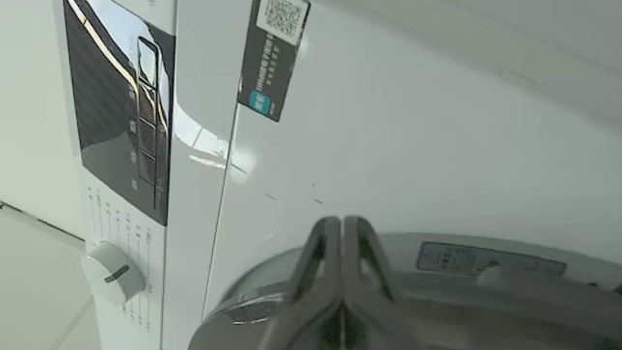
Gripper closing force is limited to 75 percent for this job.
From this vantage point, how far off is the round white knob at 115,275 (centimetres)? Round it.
41 cm.
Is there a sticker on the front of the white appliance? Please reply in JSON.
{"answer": "yes"}
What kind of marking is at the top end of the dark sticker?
It has a square black-and-white QR code.
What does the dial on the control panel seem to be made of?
It seems to be made of plastic.
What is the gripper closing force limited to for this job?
It is limited to 75 percent.
